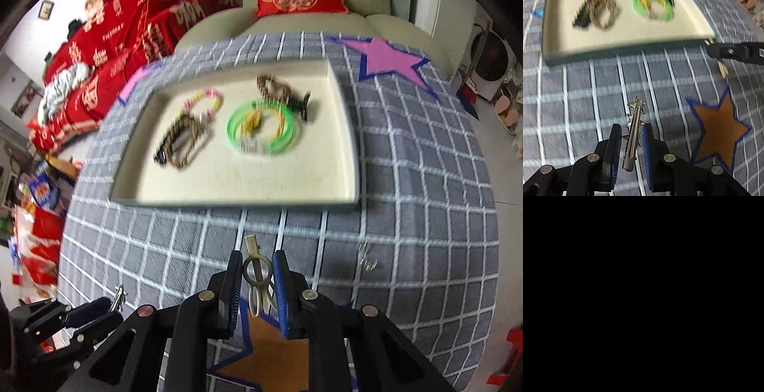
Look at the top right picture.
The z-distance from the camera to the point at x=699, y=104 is 23 cm.
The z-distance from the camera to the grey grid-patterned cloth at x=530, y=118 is 16 cm.
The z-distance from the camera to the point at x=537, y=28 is 20 cm.
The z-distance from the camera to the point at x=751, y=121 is 25 cm.
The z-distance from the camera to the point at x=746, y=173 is 22 cm.
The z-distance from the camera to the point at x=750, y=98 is 27 cm.
